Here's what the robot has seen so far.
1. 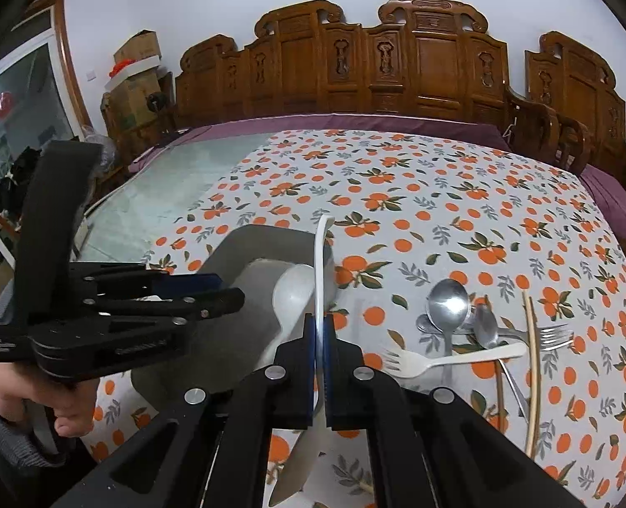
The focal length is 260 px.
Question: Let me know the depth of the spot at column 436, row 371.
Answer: Around 18.3 cm.

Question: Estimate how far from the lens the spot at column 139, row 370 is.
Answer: 17.3 cm, roughly.

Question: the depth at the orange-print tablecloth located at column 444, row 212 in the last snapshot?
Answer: Maybe 32.5 cm.

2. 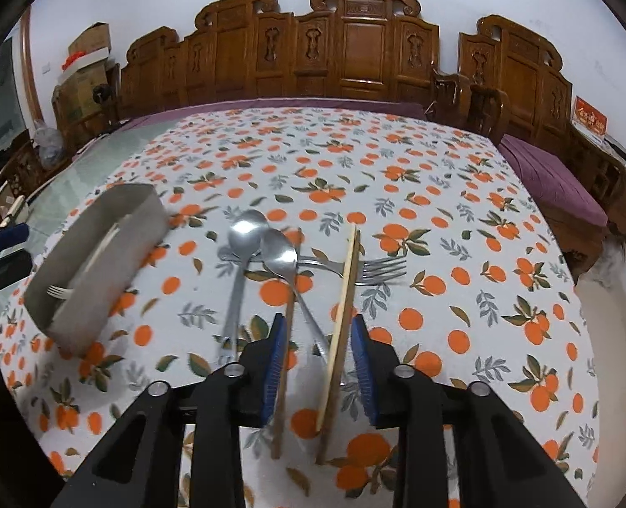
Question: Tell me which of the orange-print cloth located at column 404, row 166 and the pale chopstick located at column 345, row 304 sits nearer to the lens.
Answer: The nearer one is the pale chopstick.

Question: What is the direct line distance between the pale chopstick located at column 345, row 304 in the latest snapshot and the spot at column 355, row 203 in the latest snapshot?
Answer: 13.7 cm

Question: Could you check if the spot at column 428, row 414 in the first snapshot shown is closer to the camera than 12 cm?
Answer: yep

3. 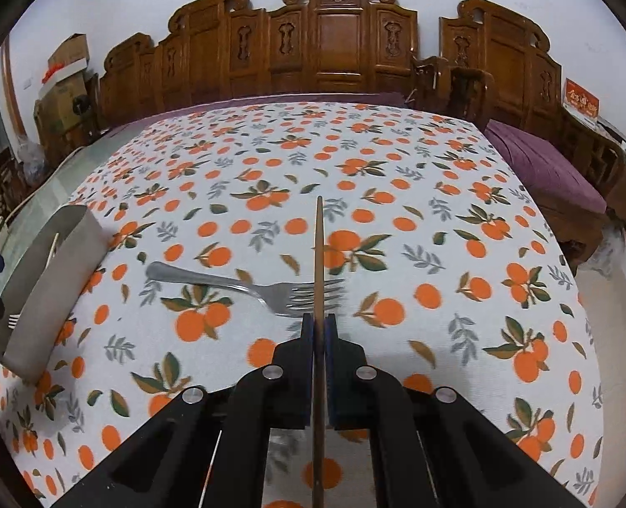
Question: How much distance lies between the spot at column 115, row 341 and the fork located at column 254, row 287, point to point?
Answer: It's about 13.1 cm.

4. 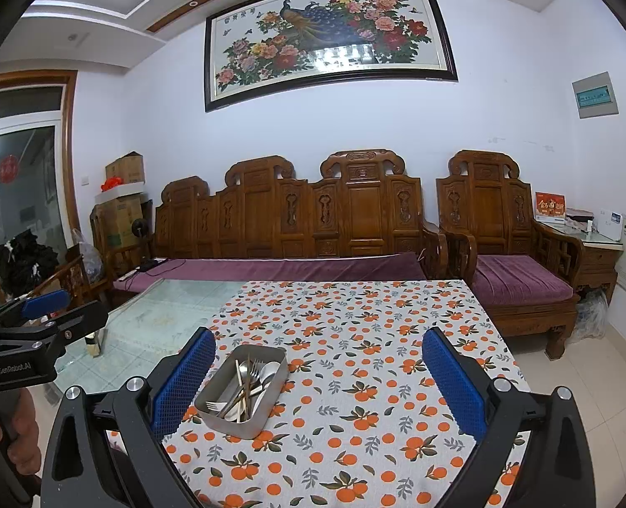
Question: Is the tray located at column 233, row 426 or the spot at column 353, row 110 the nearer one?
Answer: The tray located at column 233, row 426 is the nearer one.

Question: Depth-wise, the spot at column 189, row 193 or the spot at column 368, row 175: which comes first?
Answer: Should be the spot at column 368, row 175.

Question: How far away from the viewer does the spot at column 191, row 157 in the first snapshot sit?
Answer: Approximately 68.9 cm.

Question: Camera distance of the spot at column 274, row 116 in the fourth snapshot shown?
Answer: Estimated at 155.8 cm.

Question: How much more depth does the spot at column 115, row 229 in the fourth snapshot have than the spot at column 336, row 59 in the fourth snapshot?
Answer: I'd say 31.6 cm.

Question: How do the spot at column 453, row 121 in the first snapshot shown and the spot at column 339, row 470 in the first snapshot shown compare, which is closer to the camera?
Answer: Going with the spot at column 339, row 470 in the first snapshot shown.

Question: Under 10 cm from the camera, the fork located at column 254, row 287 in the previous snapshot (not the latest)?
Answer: nope

